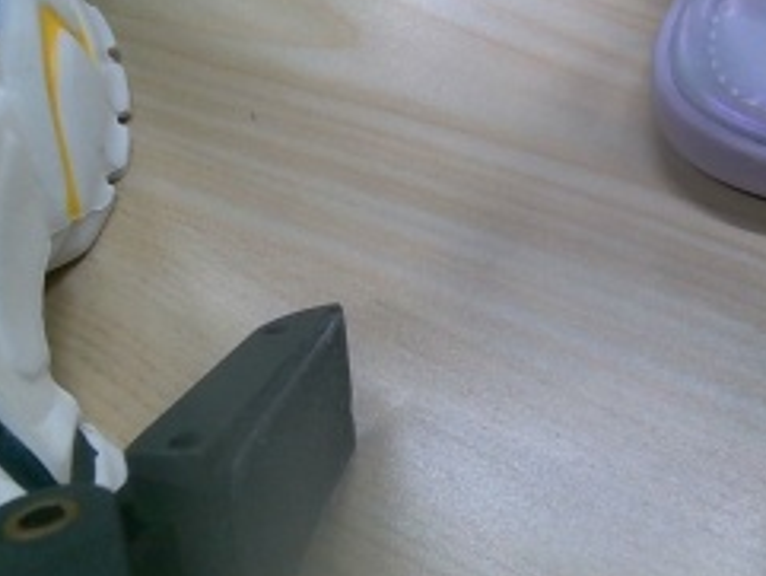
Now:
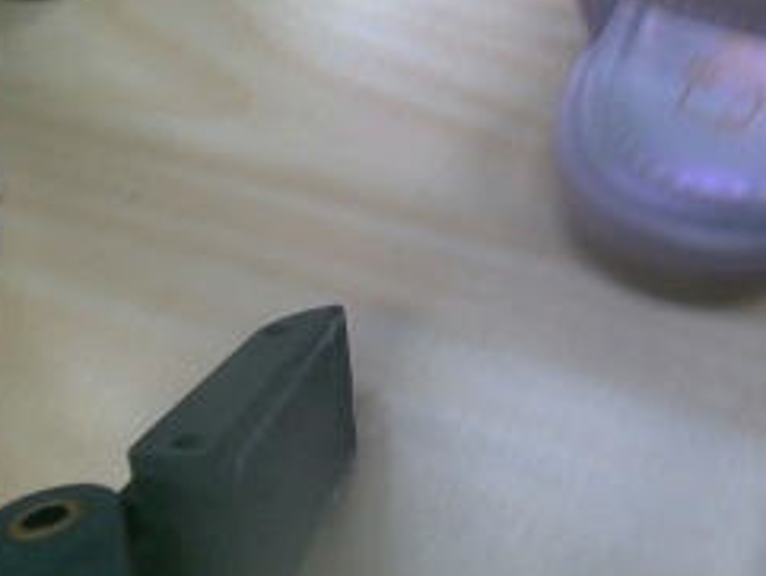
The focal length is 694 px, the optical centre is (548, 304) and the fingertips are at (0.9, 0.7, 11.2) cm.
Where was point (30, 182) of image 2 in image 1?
[159, 101]
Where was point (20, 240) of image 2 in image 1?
[153, 150]
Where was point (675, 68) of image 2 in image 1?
out of view
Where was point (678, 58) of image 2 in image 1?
out of view
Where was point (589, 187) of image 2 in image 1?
[684, 113]
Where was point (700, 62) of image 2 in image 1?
out of view
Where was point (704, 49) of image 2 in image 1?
out of view
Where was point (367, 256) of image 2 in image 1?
[465, 179]
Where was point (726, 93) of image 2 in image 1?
out of view
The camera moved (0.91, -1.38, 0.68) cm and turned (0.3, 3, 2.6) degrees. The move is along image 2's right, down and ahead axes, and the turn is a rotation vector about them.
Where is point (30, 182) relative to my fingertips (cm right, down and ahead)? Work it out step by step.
Match in image 1: (159, 101)
Lens distortion: small
Without the rotation = (159, 101) rotated by (-0.3, -3, -2.6) degrees = (101, 118)
Disparity in x = 101 - 30 = 71 px
Pixels from centre = 101 - 548 = -447 px
Depth = (focal length × move right - pixels from centre × move ahead) / disparity = (694 × 0.91 - (-447) × 0.68) / 71 = (631.54 - (-303.96)) / 71 = 935.5 / 71 = 13.2 cm
Right of the camera = (x - centre x) × depth / focal length = (30 - 548) × 13.2 / 694 = -9.9 cm
Down from the camera = (y - centre y) × depth / focal length = (182 - 304) × 13.2 / 694 = -2.3 cm
Offset = (right, down, depth) - fingertips = (-9.9, -2.3, 13.2) - (0.9, 0.7, 11.2) = (-10.8, -3.0, 2.0) cm
If I closed now, would that point be between the fingertips? no
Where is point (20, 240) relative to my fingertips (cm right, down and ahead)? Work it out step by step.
Match in image 1: (153, 150)
Lens distortion: small
Without the rotation = (153, 150) rotated by (-0.3, -3, -2.6) degrees = (97, 168)
Disparity in x = 97 - 20 = 77 px
Pixels from centre = 97 - 548 = -451 px
Depth = (focal length × move right - pixels from centre × move ahead) / disparity = (694 × 0.91 - (-451) × 0.68) / 77 = (631.54 - (-306.68)) / 77 = 938.22 / 77 = 12.2 cm
Right of the camera = (x - centre x) × depth / focal length = (20 - 548) × 12.2 / 694 = -9.3 cm
Down from the camera = (y - centre y) × depth / focal length = (240 - 304) × 12.2 / 694 = -1.1 cm
Offset = (right, down, depth) - fingertips = (-9.3, -1.1, 12.2) - (0.9, 0.7, 11.2) = (-10.2, -1.8, 1.0) cm
If I closed now, would that point be between the fingertips? no
